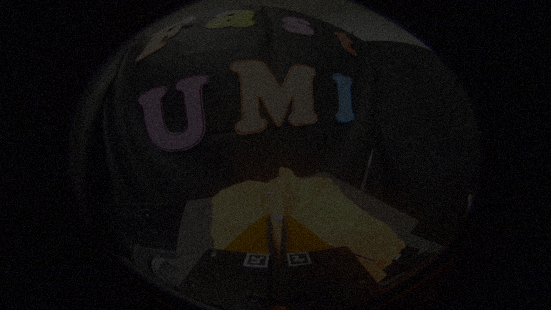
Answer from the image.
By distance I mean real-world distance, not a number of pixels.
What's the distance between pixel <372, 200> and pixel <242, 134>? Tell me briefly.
Estimated: 44.1 cm.

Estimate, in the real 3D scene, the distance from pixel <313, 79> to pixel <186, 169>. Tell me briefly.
Roughly 64.6 cm in a straight line.

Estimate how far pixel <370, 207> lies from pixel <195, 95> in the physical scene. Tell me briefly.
Close to 57.5 cm.

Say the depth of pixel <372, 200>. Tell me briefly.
Somewhere near 22.7 cm.

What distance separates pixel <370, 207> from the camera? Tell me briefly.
Close to 20.8 cm.

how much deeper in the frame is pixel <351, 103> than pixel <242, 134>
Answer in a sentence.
My estimate is 12.7 cm.

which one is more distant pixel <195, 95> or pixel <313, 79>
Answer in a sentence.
It's pixel <313, 79>.

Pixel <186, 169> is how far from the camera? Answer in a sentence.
I'd estimate 45.4 cm.

